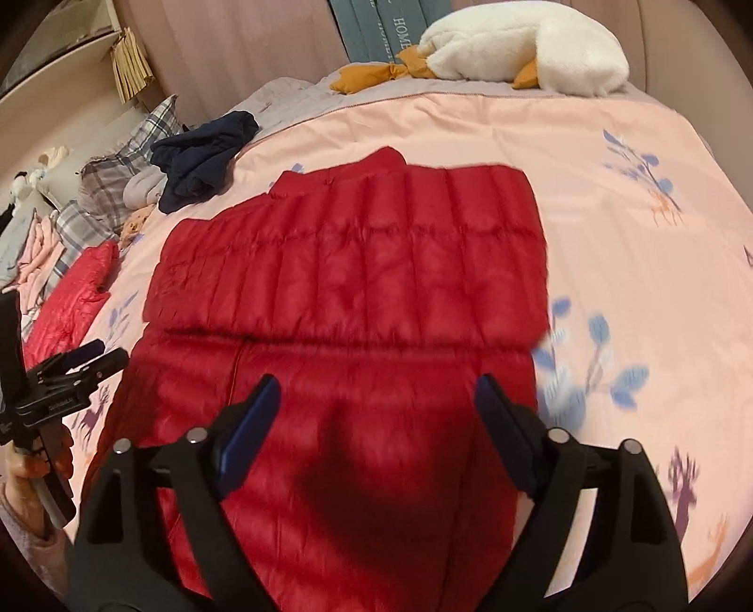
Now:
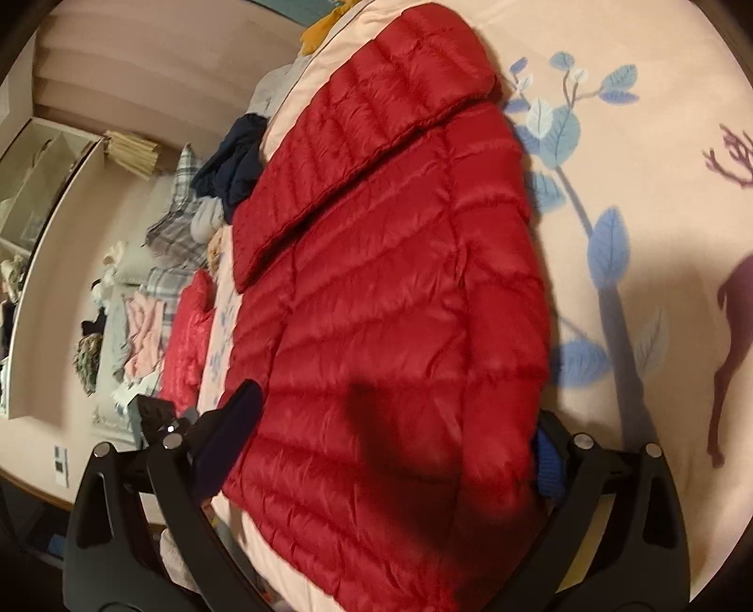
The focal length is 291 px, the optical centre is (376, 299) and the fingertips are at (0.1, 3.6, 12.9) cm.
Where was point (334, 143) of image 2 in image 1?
[349, 283]
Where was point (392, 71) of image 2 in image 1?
[454, 244]
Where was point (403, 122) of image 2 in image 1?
[446, 330]
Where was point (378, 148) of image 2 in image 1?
[404, 339]
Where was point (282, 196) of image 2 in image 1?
[254, 291]
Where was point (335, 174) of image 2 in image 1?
[337, 328]
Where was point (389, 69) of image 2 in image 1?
[453, 238]
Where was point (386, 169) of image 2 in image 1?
[398, 359]
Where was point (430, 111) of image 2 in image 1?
[482, 342]
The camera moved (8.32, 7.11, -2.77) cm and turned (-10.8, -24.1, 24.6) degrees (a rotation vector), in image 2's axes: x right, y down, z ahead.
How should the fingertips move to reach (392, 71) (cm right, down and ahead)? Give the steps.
Match in image 1: (454, 244)
Lens distortion: large, but it has little effect on this depth
Corrected for the turn = (454, 244) rotated by (10.8, 24.1, -24.6) degrees = (563, 97)
Parallax in x = 563 − 392 = 171 px
Pixels from centre = 563 − 376 = 187 px
Depth = (focal length × move right − pixels from centre × move ahead) ÷ parallax = (291 × 8.32 − 187 × (-2.77)) ÷ 171 = (2421.12 − (-517.99)) ÷ 171 = 2939.11 ÷ 171 = 17.2 cm
Right of the camera ≈ 1.2 cm
Down from the camera ≈ -17.5 cm
From the fingertips = (right, down, depth) − fingertips = (1.2, -17.5, 17.2) − (0.1, 3.6, 12.9) = (1.1, -21.1, 4.3) cm
Between the fingers? no
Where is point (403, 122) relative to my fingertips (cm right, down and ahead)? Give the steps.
Match in image 1: (446, 330)
Lens distortion: large, but it has little effect on this depth
Corrected for the turn = (446, 330) rotated by (10.8, 24.1, -24.6) degrees = (593, 206)
Parallax in x = 593 − 403 = 190 px
Pixels from centre = 593 − 376 = 217 px
Depth = (focal length × move right − pixels from centre × move ahead) ÷ parallax = (291 × 8.32 − 217 × (-2.77)) ÷ 190 = (2421.12 − (-601.09)) ÷ 190 = 3022.21 ÷ 190 = 15.9 cm
Right of the camera ≈ 1.7 cm
Down from the camera ≈ -11.2 cm
From the fingertips = (right, down, depth) − fingertips = (1.7, -11.2, 15.9) − (0.1, 3.6, 12.9) = (1.6, -14.8, 3.0) cm
Between the fingers? no
